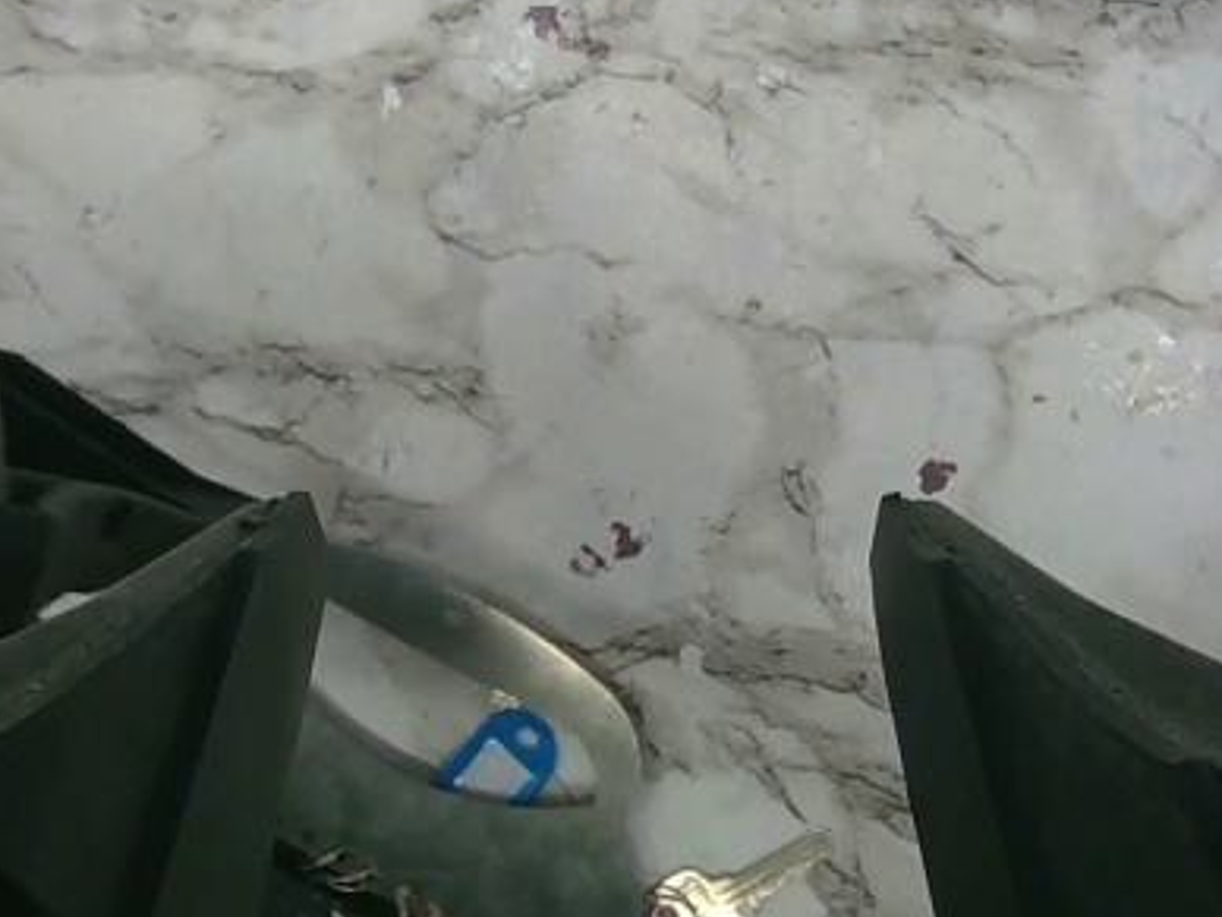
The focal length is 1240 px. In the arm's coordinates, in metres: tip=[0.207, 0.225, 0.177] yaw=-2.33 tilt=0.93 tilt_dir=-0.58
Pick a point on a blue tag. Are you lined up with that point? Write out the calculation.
Blue tag: pixel (521, 735)
Where the gripper would land if it went straight down: (773, 476)
Gap right in the picture ≈ -0.068 m
Gap up in the picture ≈ -0.068 m
Picture right, in the arm's axes = (cos(yaw), sin(yaw)) = (cos(-2.33), sin(-2.33)) = (-0.688, -0.725)
Picture up, in the arm's axes = (-sin(yaw), cos(yaw)) = (0.725, -0.688)
Move = gap right * picture right + gap up * picture up = -0.068 * (-0.688, -0.725) + (-0.068) * (0.725, -0.688) = (-0.003, 0.096) m
New position = tip + move = (0.207, 0.225) + (-0.003, 0.096) = (0.204, 0.321) m
Distance to move = sqrt((-0.003)^2 + 0.096^2) = 0.096 m
Lined up (within 0.02 m)? 0.096 >= 0.02, so no
